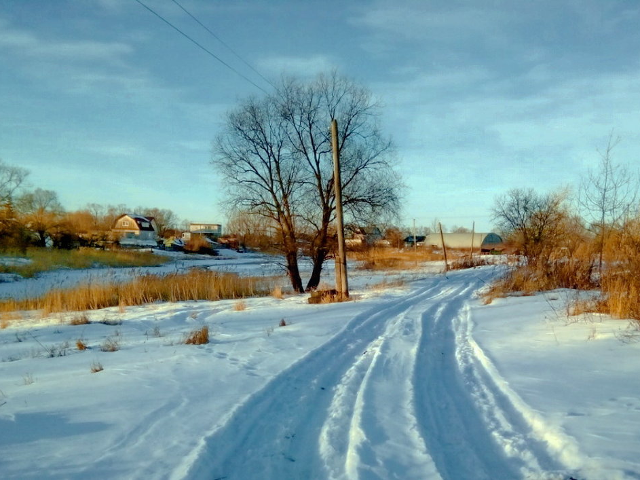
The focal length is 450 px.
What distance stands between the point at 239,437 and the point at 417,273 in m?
30.1

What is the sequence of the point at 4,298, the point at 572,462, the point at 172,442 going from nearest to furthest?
the point at 572,462 → the point at 172,442 → the point at 4,298

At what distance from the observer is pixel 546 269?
15683 mm

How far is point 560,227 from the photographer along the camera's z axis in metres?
22.3

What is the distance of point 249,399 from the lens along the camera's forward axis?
16.3 feet

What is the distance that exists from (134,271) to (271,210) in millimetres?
9187

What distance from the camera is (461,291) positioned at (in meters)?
18.3

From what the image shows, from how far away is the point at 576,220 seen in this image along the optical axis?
716 inches

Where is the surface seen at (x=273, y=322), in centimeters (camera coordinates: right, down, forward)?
(-111, 203, 1109)

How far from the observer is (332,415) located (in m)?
4.56

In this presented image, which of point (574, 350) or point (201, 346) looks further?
point (201, 346)

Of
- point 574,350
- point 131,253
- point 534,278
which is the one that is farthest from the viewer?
point 131,253

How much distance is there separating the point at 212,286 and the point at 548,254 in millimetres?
13147

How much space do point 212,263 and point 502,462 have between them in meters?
47.4

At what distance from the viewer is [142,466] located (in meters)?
3.49

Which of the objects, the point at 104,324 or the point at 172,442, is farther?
the point at 104,324

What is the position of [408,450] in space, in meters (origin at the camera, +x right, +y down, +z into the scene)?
(0.74, 1.76, 3.71)

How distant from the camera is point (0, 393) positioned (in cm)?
532

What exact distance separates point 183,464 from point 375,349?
181 inches

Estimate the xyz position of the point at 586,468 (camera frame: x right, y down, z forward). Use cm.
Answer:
(192, 164, 311)

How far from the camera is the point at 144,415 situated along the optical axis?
4577 mm

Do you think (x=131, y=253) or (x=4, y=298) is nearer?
(x=4, y=298)

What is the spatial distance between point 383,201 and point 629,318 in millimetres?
14390
